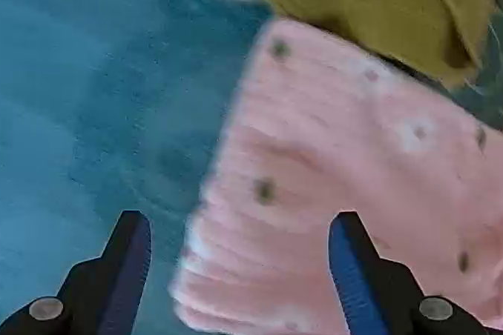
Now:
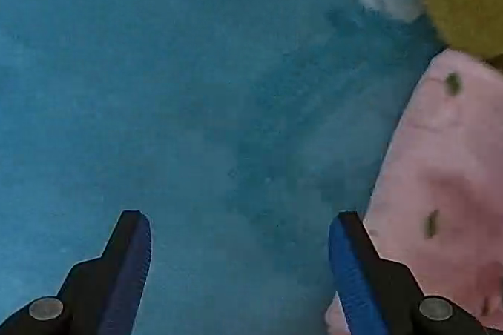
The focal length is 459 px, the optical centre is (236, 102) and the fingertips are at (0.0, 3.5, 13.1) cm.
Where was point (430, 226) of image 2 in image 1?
[264, 194]
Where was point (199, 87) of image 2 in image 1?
[44, 75]
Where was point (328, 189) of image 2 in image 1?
[171, 163]
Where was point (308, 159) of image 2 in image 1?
[149, 136]
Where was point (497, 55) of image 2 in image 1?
[325, 17]
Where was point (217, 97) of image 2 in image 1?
[58, 83]
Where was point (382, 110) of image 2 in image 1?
[223, 87]
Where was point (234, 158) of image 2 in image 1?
[77, 137]
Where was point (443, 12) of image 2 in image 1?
out of view
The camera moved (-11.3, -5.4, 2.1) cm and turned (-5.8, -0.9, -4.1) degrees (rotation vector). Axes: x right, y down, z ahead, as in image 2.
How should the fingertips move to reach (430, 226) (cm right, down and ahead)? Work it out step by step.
Match in image 1: (264, 194)
Lens distortion: too large to triangulate
Depth ≈ 26.5 cm
Right of the camera ≈ 12.3 cm
Down from the camera ≈ 7.9 cm
Offset = (right, down, depth) - fingertips = (12.3, 7.9, 26.5) - (0.0, 3.5, 13.1) = (12.3, 4.4, 13.4) cm
Between the fingers? no
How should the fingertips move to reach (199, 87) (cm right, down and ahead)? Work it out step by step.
Match in image 1: (44, 75)
Lens distortion: too large to triangulate
Depth ≈ 30.8 cm
Right of the camera = (x - centre x) · depth / focal length = (199 - 236) · 30.8 / 459 = -2.5 cm
Down from the camera = (y - centre y) · depth / focal length = (87 - 102) · 30.8 / 459 = -1.0 cm
Offset = (right, down, depth) - fingertips = (-2.5, -1.0, 30.8) - (0.0, 3.5, 13.1) = (-2.5, -4.5, 17.7) cm
Between the fingers? no
